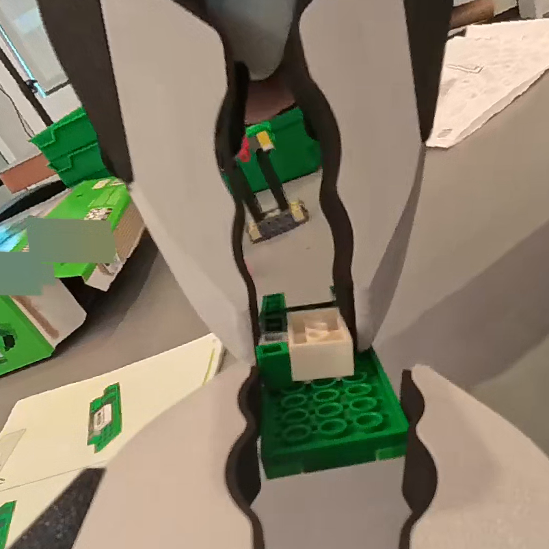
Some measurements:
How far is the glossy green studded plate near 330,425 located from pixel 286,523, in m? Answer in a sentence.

The glossy green studded plate near 330,425 and pixel 286,523 sit about 0.117 m from each other.

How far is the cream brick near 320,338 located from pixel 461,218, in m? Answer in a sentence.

The cream brick near 320,338 and pixel 461,218 sit about 0.267 m from each other.

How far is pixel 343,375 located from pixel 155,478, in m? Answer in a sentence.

Pixel 343,375 and pixel 155,478 sit about 0.065 m from each other.

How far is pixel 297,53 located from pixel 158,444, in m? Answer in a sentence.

Pixel 297,53 and pixel 158,444 sit about 0.099 m from each other.

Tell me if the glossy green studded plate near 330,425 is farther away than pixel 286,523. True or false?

false

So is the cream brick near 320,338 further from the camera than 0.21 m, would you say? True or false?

false

